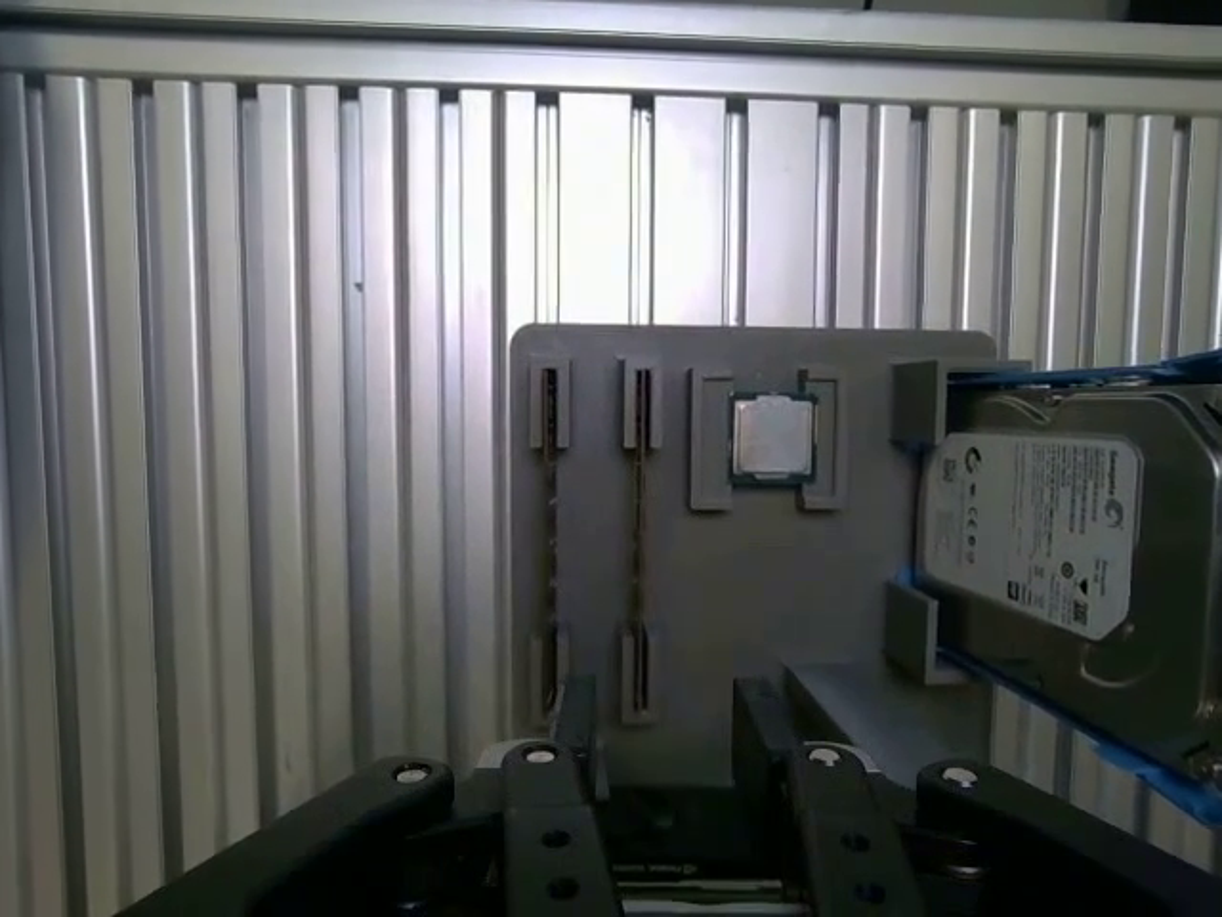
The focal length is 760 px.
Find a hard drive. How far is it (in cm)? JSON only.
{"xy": [1072, 543], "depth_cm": 22.5}
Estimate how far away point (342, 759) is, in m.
0.318
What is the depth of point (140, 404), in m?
0.303
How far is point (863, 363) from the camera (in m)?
0.315
